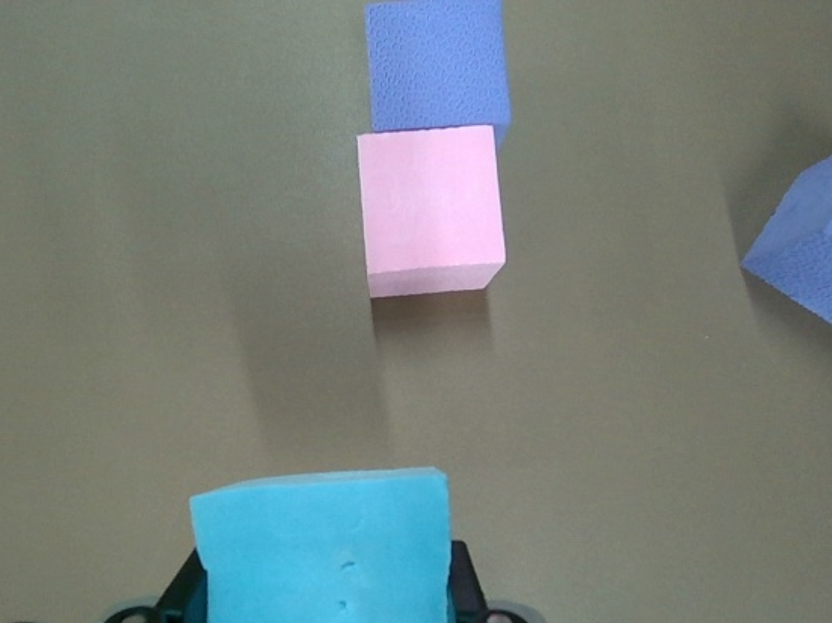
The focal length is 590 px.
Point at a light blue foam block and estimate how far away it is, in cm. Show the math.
Pixel: (328, 564)
Edge pixels: (208, 605), (445, 594)
Size in the image = √((445 − 208)² + (605 − 594)²) = 237 px
Real size ≈ 5.5 cm
Distance from the camera = focal length × real size ÷ size in the image = 590 × 5.5 ÷ 237 = 13.7 cm
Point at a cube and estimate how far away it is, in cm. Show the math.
Pixel: (429, 181)
Edge pixels: (362, 216), (499, 206)
Size in the image = √((499 − 362)² + (216 − 206)²) = 137 px
Real size ≈ 5.9 cm
Distance from the camera = focal length × real size ÷ size in the image = 590 × 5.9 ÷ 137 = 25.4 cm
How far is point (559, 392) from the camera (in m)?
0.30
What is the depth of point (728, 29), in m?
0.31
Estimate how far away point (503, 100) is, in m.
0.25
